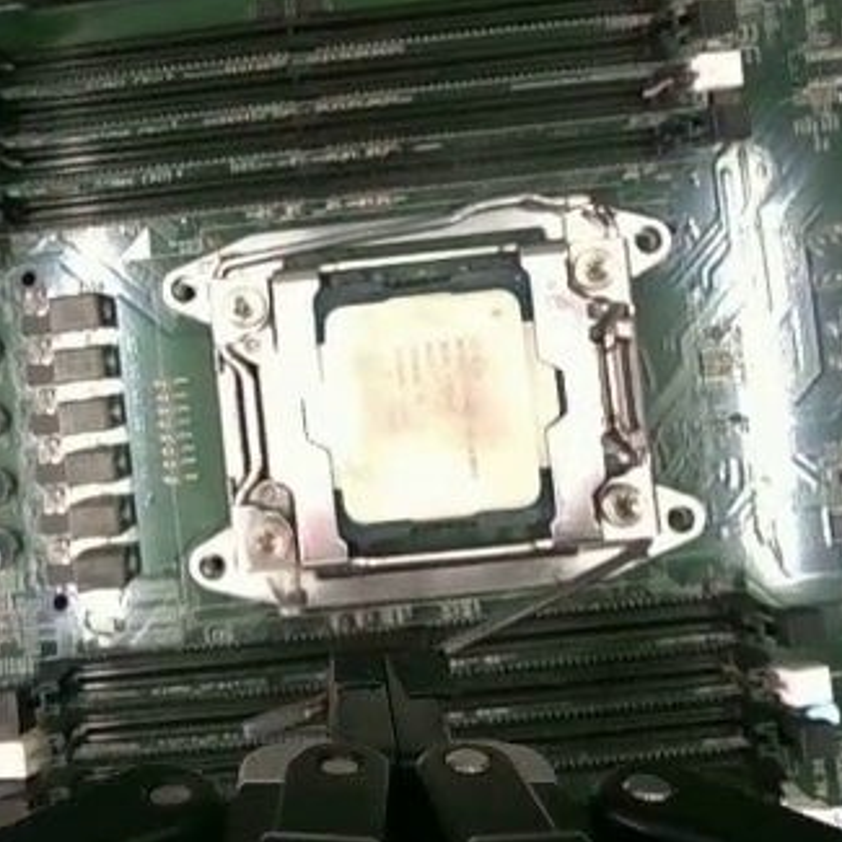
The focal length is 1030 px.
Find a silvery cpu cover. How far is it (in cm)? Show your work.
Location: (589, 392)
Opposite edges: (224, 432), (638, 379)
Apparent size = √((638 − 224)² + (432 − 379)²) = 417 px
True size ≈ 8.2 cm
Distance from the camera = focal length × true size / apparent size = 1030 × 8.2 / 417 = 20.3 cm
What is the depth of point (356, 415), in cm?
20.1
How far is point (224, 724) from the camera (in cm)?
20.4
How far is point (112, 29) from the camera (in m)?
0.213
